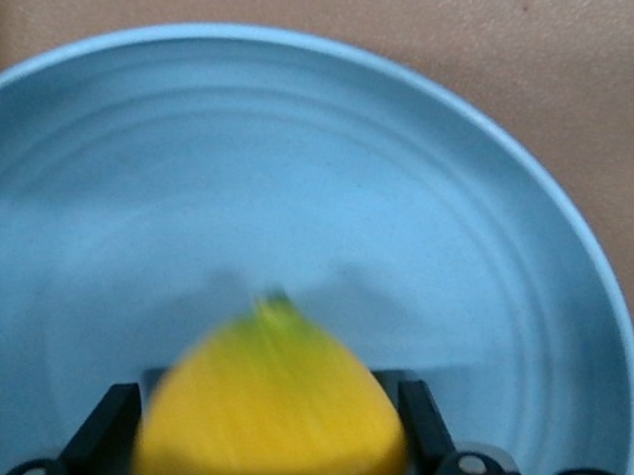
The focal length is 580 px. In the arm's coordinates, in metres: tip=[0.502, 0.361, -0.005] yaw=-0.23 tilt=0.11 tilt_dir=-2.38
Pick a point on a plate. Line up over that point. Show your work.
Plate: at (104, 202)
Where the gripper would land: (270, 399)
Gap right in the image ≈ -0.039 m
Gap up in the image ≈ 0.061 m
Image right, in the arm's axes = (cos(yaw), sin(yaw)) = (cos(-0.23), sin(-0.23)) = (0.974, -0.228)
Image up, in the arm's axes = (-sin(yaw), cos(yaw)) = (0.228, 0.974)
Move = gap right × image right + gap up × image up = -0.039 × (0.974, -0.228) + 0.061 × (0.228, 0.974) = (-0.024, 0.068) m
New position = tip + move = (0.502, 0.361) + (-0.024, 0.068) = (0.478, 0.429) m
Distance to move = √((-0.024)² + 0.068²) = 0.072 m
Already lined up (within 0.02 m)? 0.072 ≥ 0.02, so no
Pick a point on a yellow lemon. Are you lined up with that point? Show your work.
Yellow lemon: at (269, 440)
Where the gripper would land: (270, 399)
Gap right in the image ≈ 0.007 m
Gap up in the image ≈ 0.024 m, after correcting for the viewing angle (in raw pixels, the point is below the landing spot)
Image right, in the arm's axes = (cos(yaw), sin(yaw)) = (cos(-0.23), sin(-0.23)) = (0.974, -0.228)
Image up, in the arm's axes = (-sin(yaw), cos(yaw)) = (0.228, 0.974)
Move = gap right × image right + gap up × image up = 0.007 × (0.974, -0.228) + 0.024 × (0.228, 0.974) = (0.012, 0.022) m
New position = tip + move = (0.502, 0.361) + (0.012, 0.022) = (0.514, 0.383) m
Distance to move = √(0.012² + 0.022²) = 0.025 m
Lined up (within 0.02 m)? 0.025 ≥ 0.02, so no
